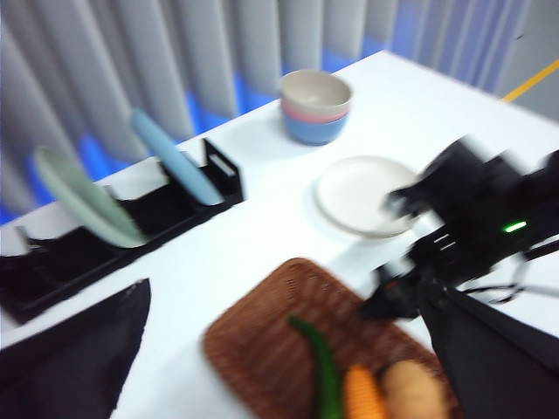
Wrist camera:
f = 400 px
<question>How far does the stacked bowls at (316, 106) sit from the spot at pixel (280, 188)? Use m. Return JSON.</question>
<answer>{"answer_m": 0.170}</answer>
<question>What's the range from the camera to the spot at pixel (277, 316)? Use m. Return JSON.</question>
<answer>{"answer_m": 0.564}</answer>
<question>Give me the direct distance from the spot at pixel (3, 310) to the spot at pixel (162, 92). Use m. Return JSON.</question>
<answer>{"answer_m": 0.465}</answer>
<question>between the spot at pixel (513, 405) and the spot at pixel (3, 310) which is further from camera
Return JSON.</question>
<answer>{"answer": "spot at pixel (3, 310)"}</answer>
